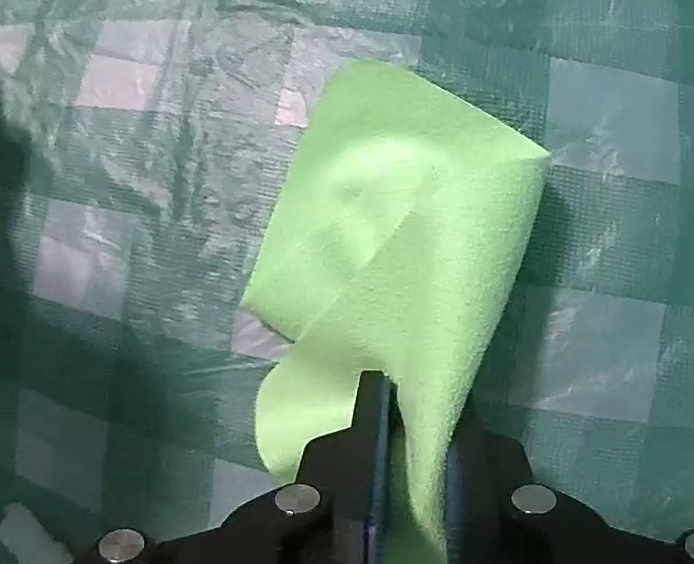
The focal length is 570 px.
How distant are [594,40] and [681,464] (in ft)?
0.364

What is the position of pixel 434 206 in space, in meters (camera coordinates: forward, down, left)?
(0.108, -0.015, -0.017)

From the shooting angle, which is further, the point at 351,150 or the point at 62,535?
the point at 62,535

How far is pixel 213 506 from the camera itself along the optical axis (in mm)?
139

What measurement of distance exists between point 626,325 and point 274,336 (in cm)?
8.5

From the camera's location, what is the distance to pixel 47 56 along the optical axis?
160 millimetres

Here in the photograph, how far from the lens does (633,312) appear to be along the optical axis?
0.400ft

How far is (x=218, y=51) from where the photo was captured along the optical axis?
5.80 inches

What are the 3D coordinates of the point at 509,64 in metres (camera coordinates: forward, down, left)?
(0.132, -0.055, -0.040)

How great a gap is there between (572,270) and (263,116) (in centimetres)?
8.7

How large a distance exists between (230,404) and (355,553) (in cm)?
7.2

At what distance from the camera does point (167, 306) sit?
14.5 centimetres

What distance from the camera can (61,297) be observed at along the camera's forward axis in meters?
0.152

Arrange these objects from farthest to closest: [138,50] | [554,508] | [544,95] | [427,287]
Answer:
1. [138,50]
2. [544,95]
3. [427,287]
4. [554,508]

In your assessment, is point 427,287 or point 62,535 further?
point 62,535

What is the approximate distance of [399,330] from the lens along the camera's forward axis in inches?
4.46

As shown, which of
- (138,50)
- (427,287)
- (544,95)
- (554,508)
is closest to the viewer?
(554,508)

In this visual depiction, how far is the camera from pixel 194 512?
14.0 centimetres

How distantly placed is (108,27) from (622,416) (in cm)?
18.5

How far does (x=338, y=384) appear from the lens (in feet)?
0.411

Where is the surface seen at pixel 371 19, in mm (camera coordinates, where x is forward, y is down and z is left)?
(140, -70, -5)

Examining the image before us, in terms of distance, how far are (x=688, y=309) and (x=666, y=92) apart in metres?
0.056

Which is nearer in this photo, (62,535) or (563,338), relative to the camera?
(563,338)
